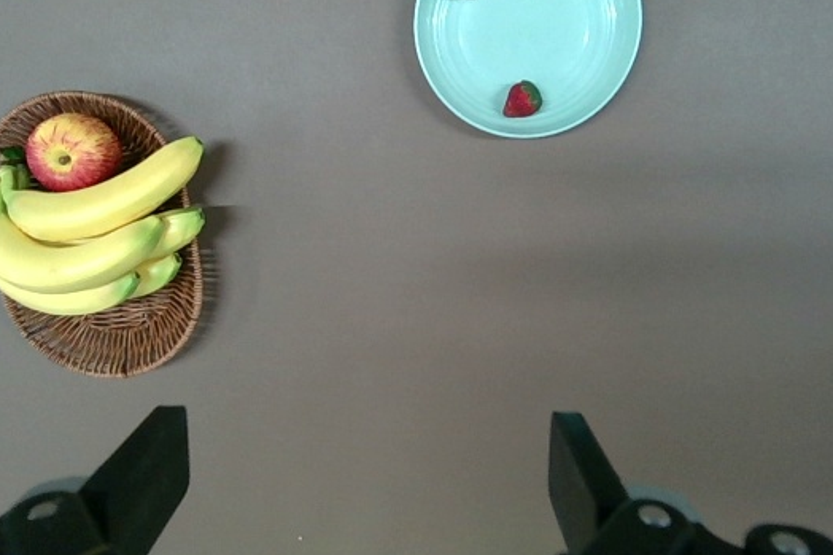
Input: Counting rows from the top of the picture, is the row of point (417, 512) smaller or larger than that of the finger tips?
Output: The row number is larger for point (417, 512).
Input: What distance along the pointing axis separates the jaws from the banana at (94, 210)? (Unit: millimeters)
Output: Around 361mm forward.
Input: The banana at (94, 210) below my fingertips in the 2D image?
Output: No.
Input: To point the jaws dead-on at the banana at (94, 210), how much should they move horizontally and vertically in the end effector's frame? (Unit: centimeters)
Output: Move the gripper 25.8cm left and 3.3cm up.
